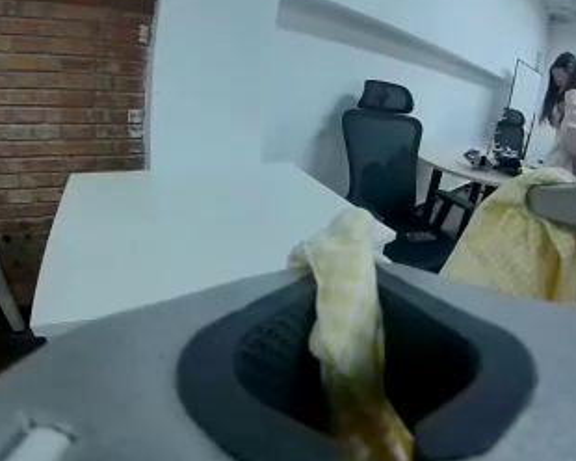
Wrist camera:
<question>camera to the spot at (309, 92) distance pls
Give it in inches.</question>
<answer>roughly 50.5 in</answer>
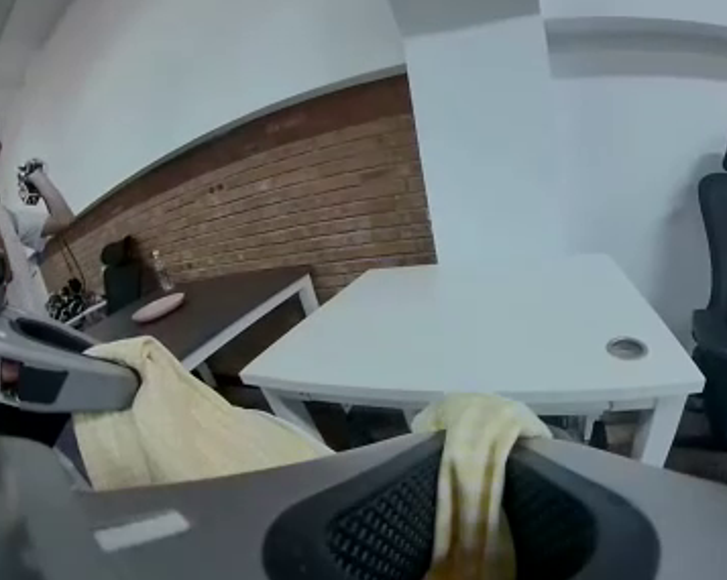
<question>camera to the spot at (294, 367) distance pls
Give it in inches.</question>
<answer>roughly 24.4 in</answer>
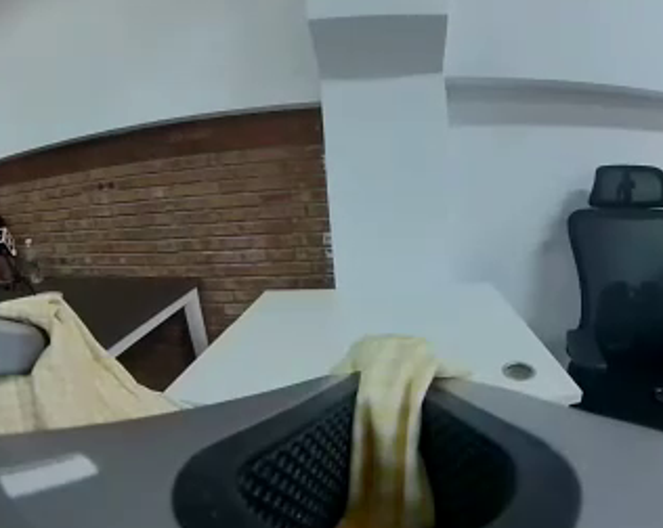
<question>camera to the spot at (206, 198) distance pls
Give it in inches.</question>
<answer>roughly 51.0 in</answer>
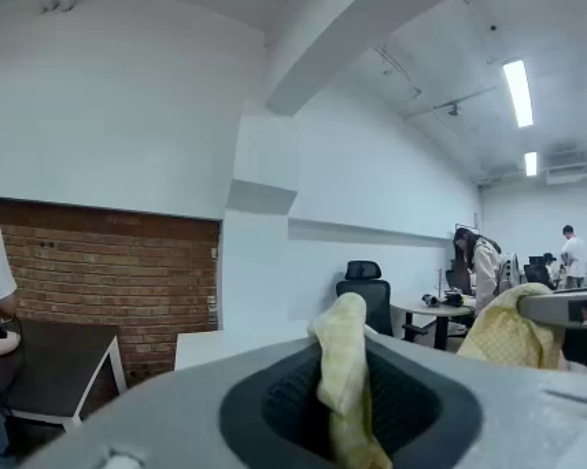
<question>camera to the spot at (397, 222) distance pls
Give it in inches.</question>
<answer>roughly 82.5 in</answer>
